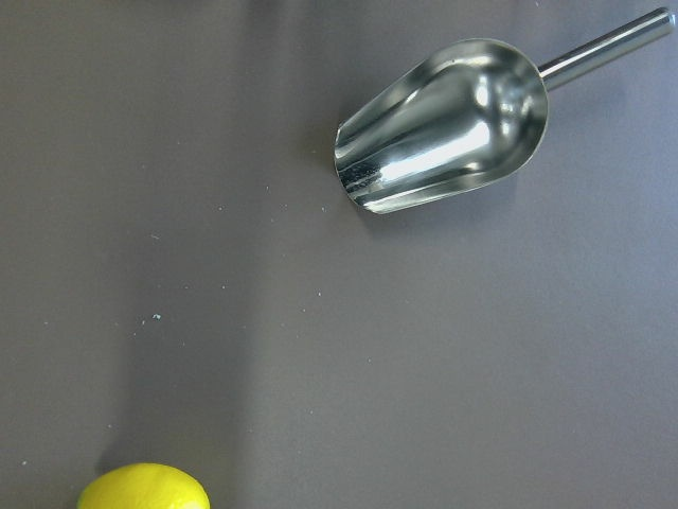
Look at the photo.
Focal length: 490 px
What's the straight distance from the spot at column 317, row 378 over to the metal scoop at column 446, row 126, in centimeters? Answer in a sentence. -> The segment joining the spot at column 317, row 378 and the metal scoop at column 446, row 126 has a length of 20.2 cm.
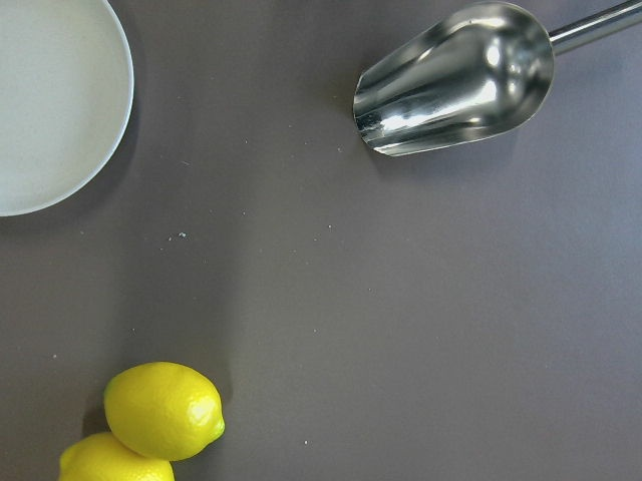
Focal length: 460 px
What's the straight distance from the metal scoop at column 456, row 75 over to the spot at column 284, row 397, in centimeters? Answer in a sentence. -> The segment joining the metal scoop at column 456, row 75 and the spot at column 284, row 397 has a length of 28.9 cm.
